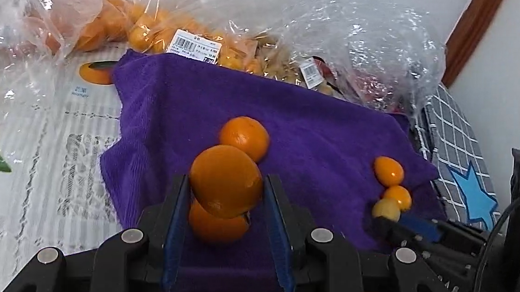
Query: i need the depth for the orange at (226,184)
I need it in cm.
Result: 11.2cm
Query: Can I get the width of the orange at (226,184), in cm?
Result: 2.9cm
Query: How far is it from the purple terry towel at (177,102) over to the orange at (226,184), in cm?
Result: 16.3cm
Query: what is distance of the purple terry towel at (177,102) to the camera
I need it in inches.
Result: 10.4in
